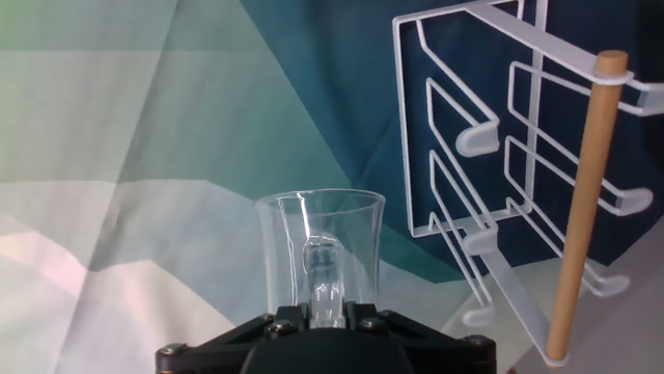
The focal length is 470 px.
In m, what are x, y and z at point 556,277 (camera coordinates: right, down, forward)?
(0.280, 0.120, 0.596)

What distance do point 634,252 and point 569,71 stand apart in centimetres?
29.6

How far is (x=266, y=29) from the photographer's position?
380 millimetres

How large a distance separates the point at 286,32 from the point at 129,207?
221 mm

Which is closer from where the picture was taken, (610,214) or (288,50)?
(288,50)

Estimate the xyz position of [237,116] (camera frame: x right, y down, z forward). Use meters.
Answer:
(-0.087, -0.058, 0.415)

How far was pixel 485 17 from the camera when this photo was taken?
36.1 centimetres

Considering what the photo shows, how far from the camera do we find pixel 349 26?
0.389m

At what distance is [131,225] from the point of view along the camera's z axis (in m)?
0.456

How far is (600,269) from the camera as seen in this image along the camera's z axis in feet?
1.971

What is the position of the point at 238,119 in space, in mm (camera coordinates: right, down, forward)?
(-87, -56, 416)

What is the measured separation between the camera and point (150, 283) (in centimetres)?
49.6

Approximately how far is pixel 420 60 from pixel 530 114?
0.130 meters

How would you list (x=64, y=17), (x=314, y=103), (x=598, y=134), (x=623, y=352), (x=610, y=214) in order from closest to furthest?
(x=598, y=134) < (x=64, y=17) < (x=314, y=103) < (x=610, y=214) < (x=623, y=352)

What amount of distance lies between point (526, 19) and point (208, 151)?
304mm

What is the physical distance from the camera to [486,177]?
1.617 feet

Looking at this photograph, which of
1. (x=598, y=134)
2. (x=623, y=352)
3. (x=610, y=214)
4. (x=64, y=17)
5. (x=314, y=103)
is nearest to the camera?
(x=598, y=134)

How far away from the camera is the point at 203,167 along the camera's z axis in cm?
43.6

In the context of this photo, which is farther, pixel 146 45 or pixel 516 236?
pixel 516 236

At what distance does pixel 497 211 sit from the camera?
1.706 ft

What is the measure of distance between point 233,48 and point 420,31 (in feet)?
0.513

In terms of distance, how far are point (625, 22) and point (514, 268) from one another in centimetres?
29.4

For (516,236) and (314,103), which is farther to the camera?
(516,236)
